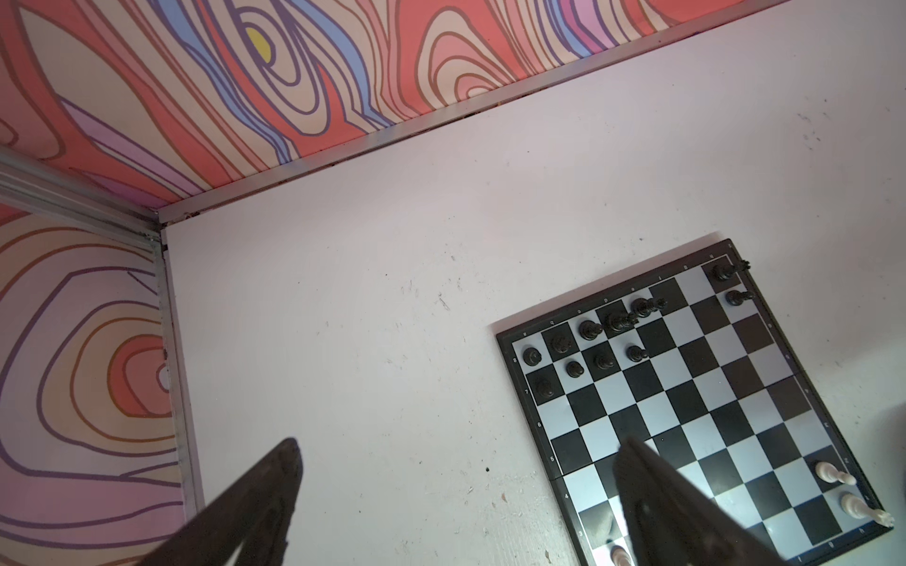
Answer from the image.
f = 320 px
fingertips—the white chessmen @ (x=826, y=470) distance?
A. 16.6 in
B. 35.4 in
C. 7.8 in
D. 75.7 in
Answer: A. 16.6 in
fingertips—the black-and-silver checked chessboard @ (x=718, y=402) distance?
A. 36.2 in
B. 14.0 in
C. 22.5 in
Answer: B. 14.0 in
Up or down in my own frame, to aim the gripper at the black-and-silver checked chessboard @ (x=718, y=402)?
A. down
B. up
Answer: A. down
